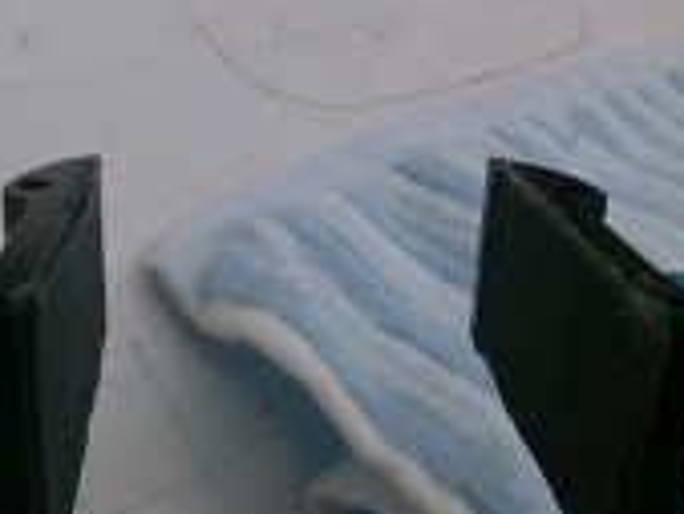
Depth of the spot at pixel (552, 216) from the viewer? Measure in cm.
About 9.2 centimetres
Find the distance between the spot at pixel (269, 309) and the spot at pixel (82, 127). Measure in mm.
About 53 millimetres
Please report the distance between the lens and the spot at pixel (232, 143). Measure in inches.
About 7.1 inches
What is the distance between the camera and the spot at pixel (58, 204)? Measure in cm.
About 8.8 centimetres
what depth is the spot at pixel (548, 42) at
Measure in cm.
About 26.8 centimetres
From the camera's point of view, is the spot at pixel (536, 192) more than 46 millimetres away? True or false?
True
